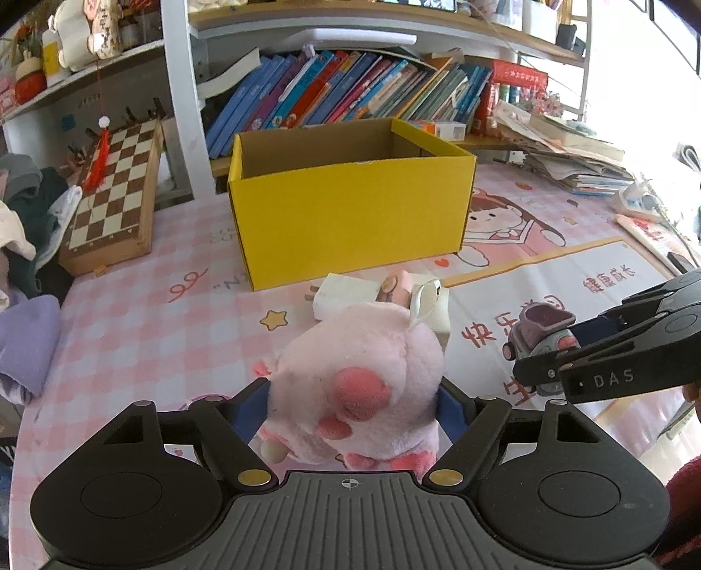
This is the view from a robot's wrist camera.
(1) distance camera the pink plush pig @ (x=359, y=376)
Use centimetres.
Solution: 11.2 centimetres
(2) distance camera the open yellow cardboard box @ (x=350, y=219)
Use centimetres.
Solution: 29.7 centimetres
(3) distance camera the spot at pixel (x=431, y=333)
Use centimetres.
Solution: 12.8 centimetres
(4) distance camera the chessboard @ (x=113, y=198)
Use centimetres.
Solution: 36.2 centimetres
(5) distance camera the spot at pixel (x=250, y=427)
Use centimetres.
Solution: 11.0 centimetres
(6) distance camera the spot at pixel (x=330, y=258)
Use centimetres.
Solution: 32.0 centimetres
